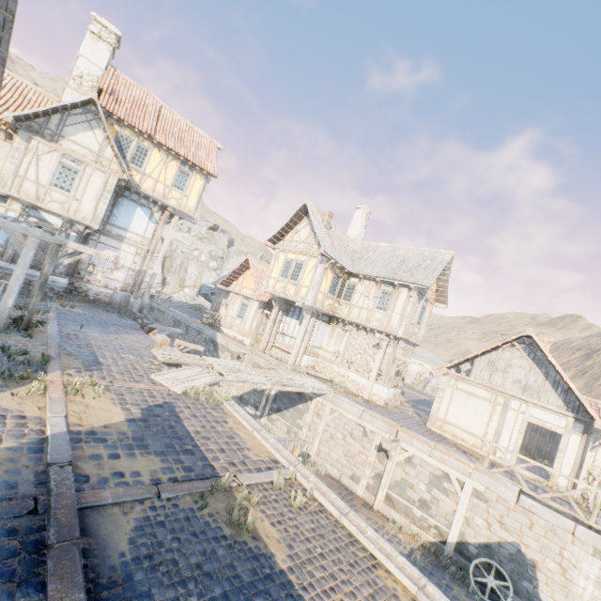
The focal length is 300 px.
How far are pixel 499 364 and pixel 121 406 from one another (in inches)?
607

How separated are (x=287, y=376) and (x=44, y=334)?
971 centimetres

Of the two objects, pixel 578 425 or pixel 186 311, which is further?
pixel 186 311

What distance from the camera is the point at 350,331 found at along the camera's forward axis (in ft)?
63.9

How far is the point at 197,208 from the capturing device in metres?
19.6

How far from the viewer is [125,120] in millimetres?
15930

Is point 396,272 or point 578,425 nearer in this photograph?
point 578,425

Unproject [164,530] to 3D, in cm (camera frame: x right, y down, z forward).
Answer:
(-175, 296, 388)

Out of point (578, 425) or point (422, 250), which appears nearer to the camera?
point (578, 425)

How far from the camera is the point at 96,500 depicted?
392cm

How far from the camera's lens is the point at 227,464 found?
580 cm

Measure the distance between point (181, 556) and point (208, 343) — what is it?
62.2 feet

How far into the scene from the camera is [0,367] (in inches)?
253

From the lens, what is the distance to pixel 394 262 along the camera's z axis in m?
19.1

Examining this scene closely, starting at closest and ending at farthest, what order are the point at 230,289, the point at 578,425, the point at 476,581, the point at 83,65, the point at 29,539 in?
1. the point at 29,539
2. the point at 476,581
3. the point at 578,425
4. the point at 83,65
5. the point at 230,289

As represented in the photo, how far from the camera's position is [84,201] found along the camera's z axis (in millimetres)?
15422

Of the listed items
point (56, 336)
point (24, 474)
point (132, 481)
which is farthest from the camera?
point (56, 336)

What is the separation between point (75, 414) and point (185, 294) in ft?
153

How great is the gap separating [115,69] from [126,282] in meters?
12.1

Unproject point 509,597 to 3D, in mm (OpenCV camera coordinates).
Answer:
(6486, 9226, 9328)

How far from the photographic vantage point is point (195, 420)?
7180 mm

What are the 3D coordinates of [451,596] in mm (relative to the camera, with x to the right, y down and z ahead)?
(4553, 8950, 9078)

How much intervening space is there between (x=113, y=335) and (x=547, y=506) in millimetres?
16527
